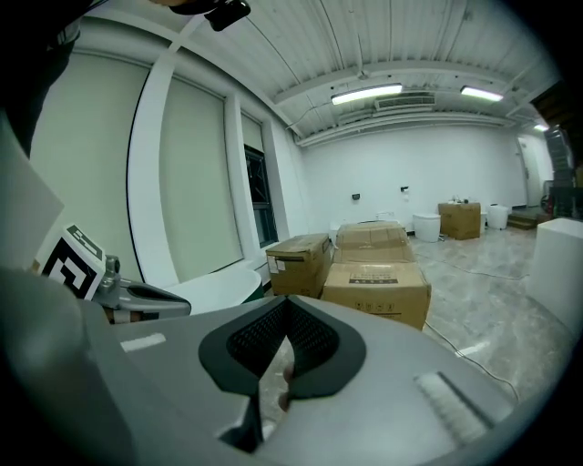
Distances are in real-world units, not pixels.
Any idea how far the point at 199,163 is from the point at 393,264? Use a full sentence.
The estimated distance from the point at 393,264 to the point at 199,163 is 1.8 m.

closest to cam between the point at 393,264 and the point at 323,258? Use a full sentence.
Between the point at 393,264 and the point at 323,258, the lens is nearest to the point at 393,264.

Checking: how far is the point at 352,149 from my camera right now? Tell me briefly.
The camera depth at the point at 352,149 is 2.7 m.

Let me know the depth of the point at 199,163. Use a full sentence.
Seen from the camera, the point at 199,163 lies at a depth of 1.1 m.

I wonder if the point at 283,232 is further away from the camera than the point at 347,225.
yes

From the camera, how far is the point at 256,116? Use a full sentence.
Measured from the camera, the point at 256,116 is 1.9 m away.

